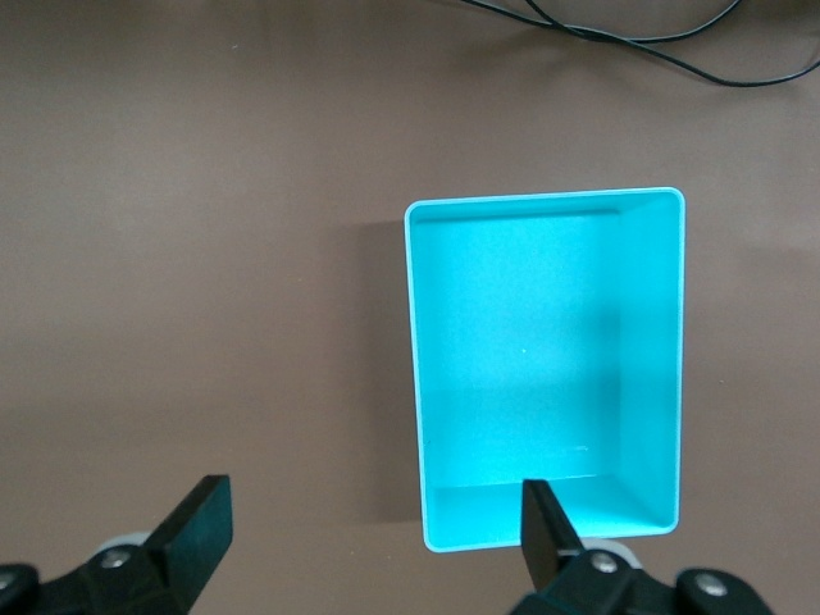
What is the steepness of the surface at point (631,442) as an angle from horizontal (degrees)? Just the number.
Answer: 86
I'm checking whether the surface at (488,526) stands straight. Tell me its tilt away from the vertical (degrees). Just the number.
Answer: 3
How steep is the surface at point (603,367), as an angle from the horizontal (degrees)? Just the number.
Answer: 0
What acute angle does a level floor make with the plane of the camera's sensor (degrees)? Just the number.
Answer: 7
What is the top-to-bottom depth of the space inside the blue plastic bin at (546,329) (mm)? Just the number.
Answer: 98
